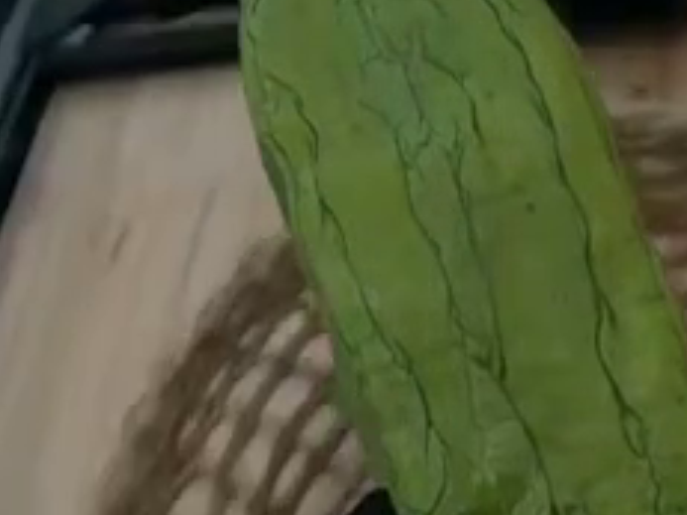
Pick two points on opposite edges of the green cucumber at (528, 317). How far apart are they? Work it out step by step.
Real span ≈ 3.3 cm
Edge pixels: (337, 374), (662, 278)
Span in the image = sqrt((662 - 337)^2 + (374 - 278)^2) = 339 px
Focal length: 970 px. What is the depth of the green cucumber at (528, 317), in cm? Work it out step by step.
Distance from the camera = focal length * real span / span in the image = 970 * 3.3 / 339 = 9.4 cm
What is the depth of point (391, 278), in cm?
9.4
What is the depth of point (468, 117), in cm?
9.6
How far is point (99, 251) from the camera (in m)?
0.534
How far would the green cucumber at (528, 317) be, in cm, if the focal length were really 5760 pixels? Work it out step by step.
Distance from the camera = focal length * real span / span in the image = 5760 * 3.3 / 339 = 56.1 cm
